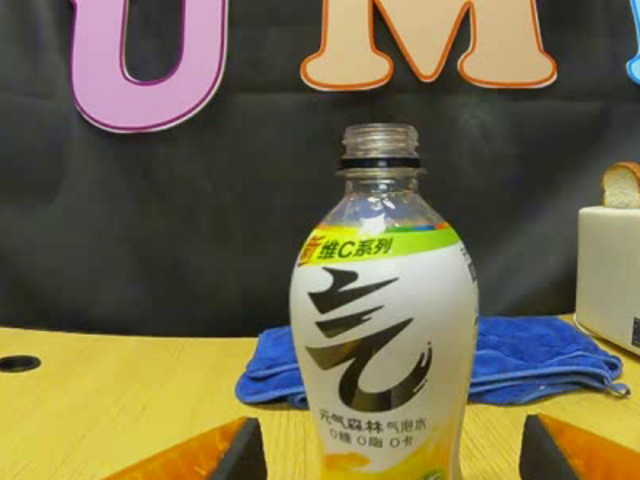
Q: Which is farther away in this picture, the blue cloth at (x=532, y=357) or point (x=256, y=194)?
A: Point (x=256, y=194).
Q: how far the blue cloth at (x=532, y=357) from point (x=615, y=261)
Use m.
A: roughly 0.159m
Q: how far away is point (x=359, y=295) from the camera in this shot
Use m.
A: Roughly 0.146m from the viewpoint.
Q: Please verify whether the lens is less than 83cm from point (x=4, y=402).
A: Yes
